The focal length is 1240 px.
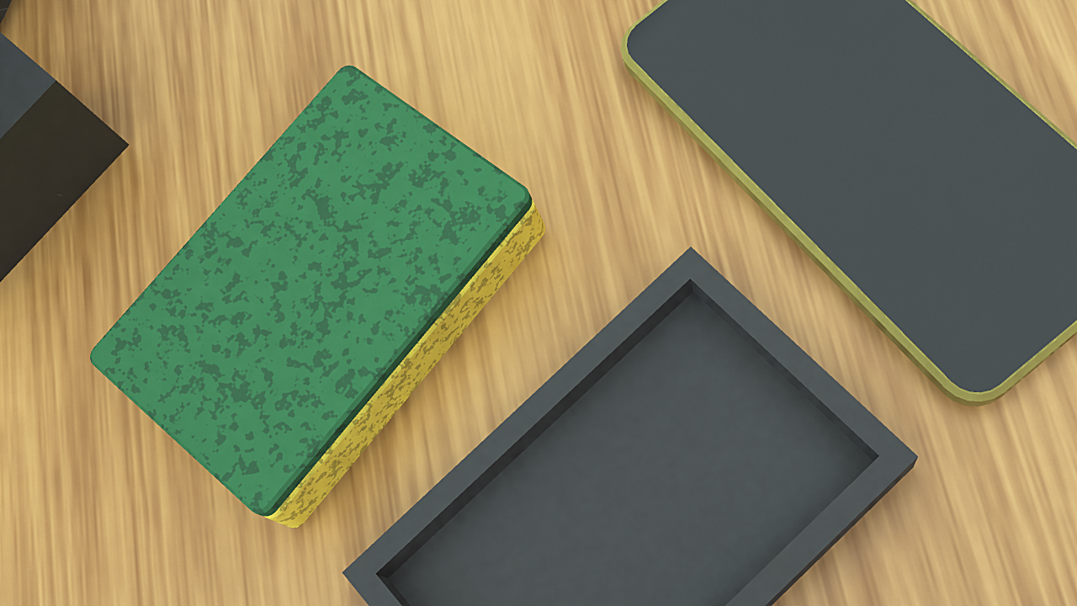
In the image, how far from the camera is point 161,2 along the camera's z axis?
41.6 centimetres

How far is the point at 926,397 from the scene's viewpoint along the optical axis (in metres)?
0.325

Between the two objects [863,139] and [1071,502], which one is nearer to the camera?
[1071,502]

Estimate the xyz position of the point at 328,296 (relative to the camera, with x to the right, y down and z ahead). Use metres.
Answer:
(-0.057, -0.002, 0.338)

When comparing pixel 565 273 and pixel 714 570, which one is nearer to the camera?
pixel 714 570

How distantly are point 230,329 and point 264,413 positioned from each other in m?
0.027

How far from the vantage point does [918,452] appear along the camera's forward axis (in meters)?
0.321

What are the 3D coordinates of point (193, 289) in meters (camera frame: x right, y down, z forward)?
(-0.097, -0.004, 0.347)

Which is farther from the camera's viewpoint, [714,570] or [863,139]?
[863,139]

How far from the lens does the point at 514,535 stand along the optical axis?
0.332 meters

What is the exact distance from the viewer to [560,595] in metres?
0.324

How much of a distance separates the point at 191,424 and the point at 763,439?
0.153 metres

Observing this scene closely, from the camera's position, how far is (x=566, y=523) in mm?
330

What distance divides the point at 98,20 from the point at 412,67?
0.377ft

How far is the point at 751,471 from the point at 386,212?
0.121 m

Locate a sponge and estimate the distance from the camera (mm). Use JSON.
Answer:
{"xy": [320, 295], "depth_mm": 339}

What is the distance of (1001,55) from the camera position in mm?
352

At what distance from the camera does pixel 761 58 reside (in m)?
0.357
